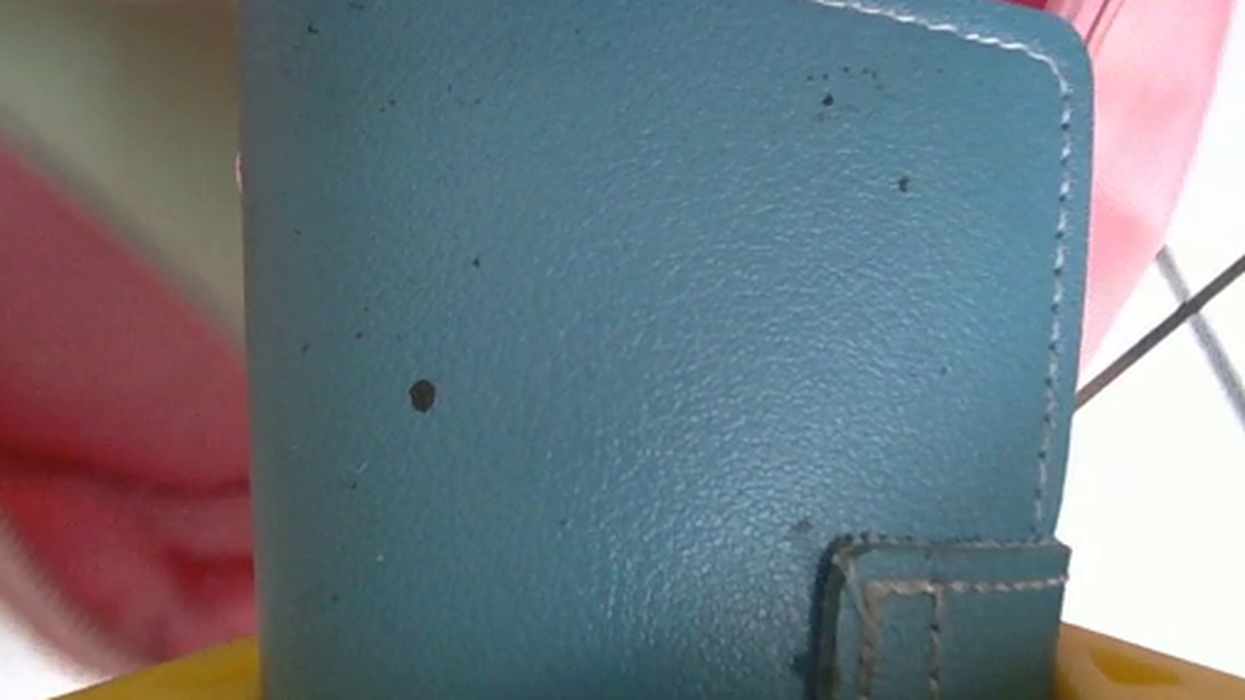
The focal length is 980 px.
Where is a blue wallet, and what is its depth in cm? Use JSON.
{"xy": [642, 407], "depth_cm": 6.3}
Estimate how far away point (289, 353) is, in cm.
6.4
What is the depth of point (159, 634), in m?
0.172
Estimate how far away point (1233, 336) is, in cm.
26.0
